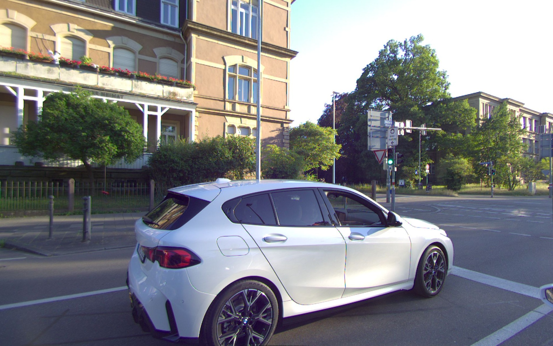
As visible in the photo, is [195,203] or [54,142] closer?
[195,203]

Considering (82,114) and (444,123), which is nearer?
(82,114)

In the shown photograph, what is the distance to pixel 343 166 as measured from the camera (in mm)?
61171

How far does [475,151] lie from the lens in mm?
41665

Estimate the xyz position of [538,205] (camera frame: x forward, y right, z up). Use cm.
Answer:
(1648, 1512, -170)

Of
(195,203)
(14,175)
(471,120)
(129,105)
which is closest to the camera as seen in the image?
(195,203)

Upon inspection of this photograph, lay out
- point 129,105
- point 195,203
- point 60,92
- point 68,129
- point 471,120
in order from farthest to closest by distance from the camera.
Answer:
point 471,120
point 129,105
point 60,92
point 68,129
point 195,203

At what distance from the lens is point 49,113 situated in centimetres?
1100

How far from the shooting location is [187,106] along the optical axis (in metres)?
17.3

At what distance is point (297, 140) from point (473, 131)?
110 feet

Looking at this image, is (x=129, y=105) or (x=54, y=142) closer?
(x=54, y=142)

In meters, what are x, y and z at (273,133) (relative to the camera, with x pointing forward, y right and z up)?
(21.04, -0.36, 2.95)

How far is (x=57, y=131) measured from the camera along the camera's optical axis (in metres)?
11.4

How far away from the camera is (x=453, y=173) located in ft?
120

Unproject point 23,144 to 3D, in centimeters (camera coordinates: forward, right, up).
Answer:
(1131, -1016, 119)

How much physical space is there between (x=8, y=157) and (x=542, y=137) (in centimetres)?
4775

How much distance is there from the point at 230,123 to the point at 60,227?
12408mm

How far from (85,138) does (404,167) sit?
4142cm

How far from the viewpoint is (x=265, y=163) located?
15.7 m

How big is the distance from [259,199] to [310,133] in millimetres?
19986

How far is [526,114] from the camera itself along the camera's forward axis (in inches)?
2407

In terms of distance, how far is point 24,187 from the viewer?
43.0ft

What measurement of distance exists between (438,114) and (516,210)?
1423 inches
